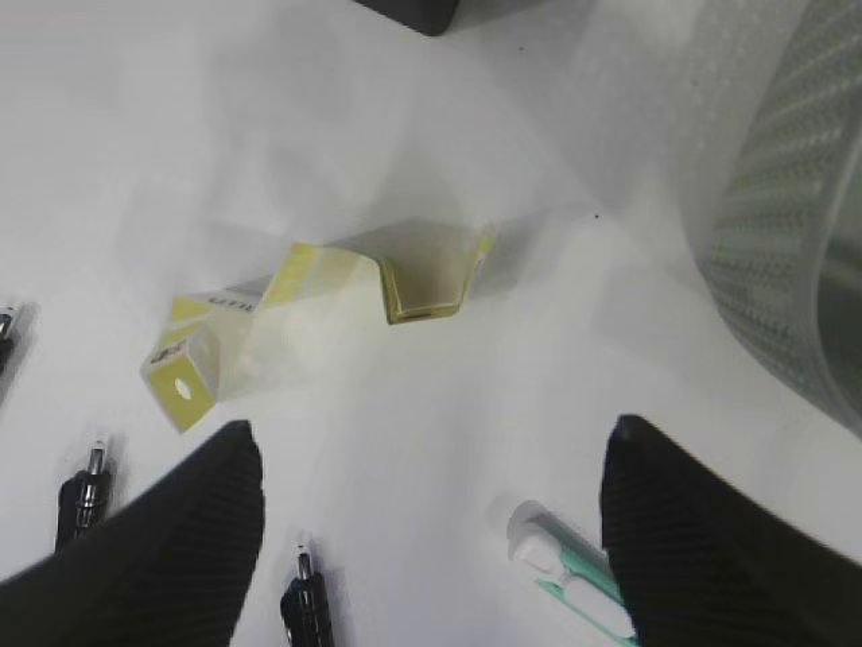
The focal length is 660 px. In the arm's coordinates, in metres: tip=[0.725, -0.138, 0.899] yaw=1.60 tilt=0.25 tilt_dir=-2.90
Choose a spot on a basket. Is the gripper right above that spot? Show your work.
Basket: pixel (795, 256)
Where the gripper would land: (438, 320)
Gap right in the picture ≈ 0.076 m
Gap up in the picture ≈ 0.031 m
Picture right, in the arm's axes = (cos(yaw), sin(yaw)) = (cos(1.60), sin(1.60)) = (-0.029, 1.000)
Picture up, in the arm's axes = (-sin(yaw), cos(yaw)) = (-1.000, -0.029)
Move = gap right × picture right + gap up × picture up = 0.076 × (-0.029, 1.000) + 0.031 × (-1.000, -0.029) = (-0.033, 0.075) m
Goal = tip + move = (0.725, -0.138) + (-0.033, 0.075) = (0.692, -0.063) m
Distance to move = √((-0.033)² + 0.075²) = 0.082 m
Lined up (within 0.02 m)? 0.082 ≥ 0.02, so no
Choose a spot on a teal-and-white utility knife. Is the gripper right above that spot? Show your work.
Teal-and-white utility knife: pixel (566, 566)
Where the gripper would land: (438, 320)
Gap right in the picture ≈ 0.043 m
Gap up in the picture ≈ -0.078 m
Picture right, in the arm's axes = (cos(yaw), sin(yaw)) = (cos(1.60), sin(1.60)) = (-0.029, 1.000)
Picture up, in the arm's axes = (-sin(yaw), cos(yaw)) = (-1.000, -0.029)
Move = gap right × picture right + gap up × picture up = 0.043 × (-0.029, 1.000) + (-0.078) × (-1.000, -0.029) = (0.077, 0.045) m
Goal = tip + move = (0.725, -0.138) + (0.077, 0.045) = (0.802, -0.093) m
Distance to move = √(0.077² + 0.045²) = 0.089 m
Lined up (within 0.02 m)? 0.089 ≥ 0.02, so no
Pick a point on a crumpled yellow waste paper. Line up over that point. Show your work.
Crumpled yellow waste paper: pixel (338, 310)
Where the gripper would land: (438, 320)
Gap right in the picture ≈ -0.034 m
Gap up in the picture ≈ 0.003 m
Picture right, in the arm's axes = (cos(yaw), sin(yaw)) = (cos(1.60), sin(1.60)) = (-0.029, 1.000)
Picture up, in the arm's axes = (-sin(yaw), cos(yaw)) = (-1.000, -0.029)
Move = gap right × picture right + gap up × picture up = -0.034 × (-0.029, 1.000) + 0.003 × (-1.000, -0.029) = (-0.002, -0.034) m
Goal = tip + move = (0.725, -0.138) + (-0.002, -0.034) = (0.723, -0.172) m
Distance to move = √((-0.002)² + (-0.034)²) = 0.034 m
Lined up to begin with (within 0.02 m)? 0.034 ≥ 0.02, so no
